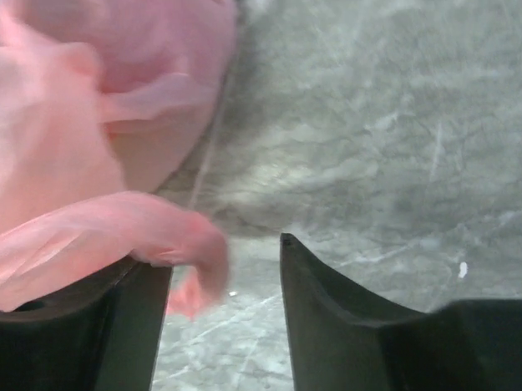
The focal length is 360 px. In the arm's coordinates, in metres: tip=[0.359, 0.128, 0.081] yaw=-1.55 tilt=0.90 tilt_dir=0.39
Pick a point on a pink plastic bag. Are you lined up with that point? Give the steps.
Pink plastic bag: pixel (33, 83)
Where the gripper would land if lowered vertically: (281, 220)
Error right in the picture: about -0.068 m
Error up in the picture: about 0.063 m
Picture right, in the arm's axes = (cos(yaw), sin(yaw)) = (cos(-1.55), sin(-1.55)) = (0.021, -1.000)
Picture up, in the arm's axes = (-sin(yaw), cos(yaw)) = (1.000, 0.021)
Move = error right * picture right + error up * picture up = -0.068 * (0.021, -1.000) + 0.063 * (1.000, 0.021) = (0.062, 0.069) m
Goal = tip + move = (0.359, 0.128) + (0.062, 0.069) = (0.421, 0.197) m
Distance to move = sqrt(0.062^2 + 0.069^2) = 0.093 m
Lined up (within 0.02 m)? 0.093 >= 0.02, so no
